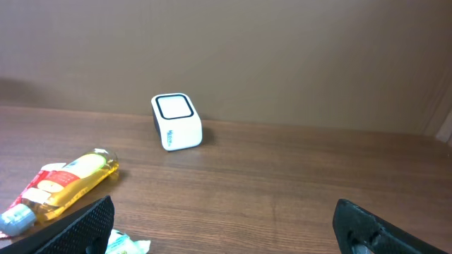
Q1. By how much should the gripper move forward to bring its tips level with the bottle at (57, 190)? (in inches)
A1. Along the gripper's pointing direction, the bottle at (57, 190) lies ahead of the fingertips by 6.7 in.

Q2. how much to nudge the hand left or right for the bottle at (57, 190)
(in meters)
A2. The TCP must translate sideways to align with the bottle at (57, 190), by 0.226 m to the left.

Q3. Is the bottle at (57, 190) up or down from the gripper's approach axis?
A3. For pointing at the bottle at (57, 190), the required vertical shift in the tool frame is down.

